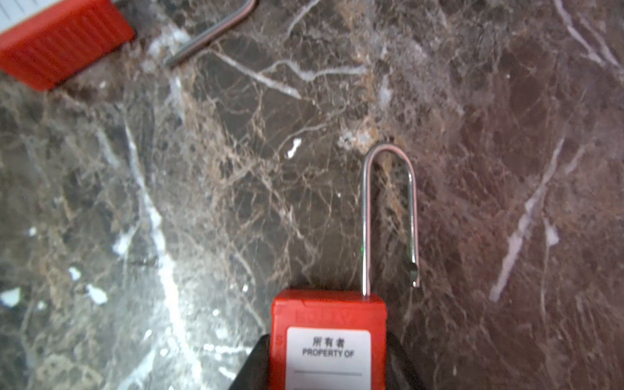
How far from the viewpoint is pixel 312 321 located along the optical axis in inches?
2.87

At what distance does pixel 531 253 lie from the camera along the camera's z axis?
0.108 m

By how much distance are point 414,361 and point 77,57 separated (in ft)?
0.606

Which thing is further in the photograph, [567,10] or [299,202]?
[567,10]

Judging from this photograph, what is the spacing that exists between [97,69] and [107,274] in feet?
0.277

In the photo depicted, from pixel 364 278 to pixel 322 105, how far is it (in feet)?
0.244

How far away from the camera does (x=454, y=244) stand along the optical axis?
0.107m

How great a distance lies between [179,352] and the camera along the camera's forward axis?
0.319ft

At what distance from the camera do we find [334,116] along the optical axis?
11.6cm

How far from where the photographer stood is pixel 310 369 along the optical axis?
2.78 inches

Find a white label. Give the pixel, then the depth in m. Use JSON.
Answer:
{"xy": [328, 359], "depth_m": 0.071}

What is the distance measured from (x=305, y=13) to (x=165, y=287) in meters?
0.132

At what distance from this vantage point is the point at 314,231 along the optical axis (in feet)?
0.350

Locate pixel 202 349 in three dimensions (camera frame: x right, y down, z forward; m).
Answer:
(-0.043, 0.058, 0.098)

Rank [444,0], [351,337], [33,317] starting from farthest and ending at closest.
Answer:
1. [444,0]
2. [33,317]
3. [351,337]

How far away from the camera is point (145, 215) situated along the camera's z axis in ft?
0.347

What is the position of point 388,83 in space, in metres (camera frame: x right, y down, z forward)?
(0.037, -0.050, 0.119)

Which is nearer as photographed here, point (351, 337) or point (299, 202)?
point (351, 337)
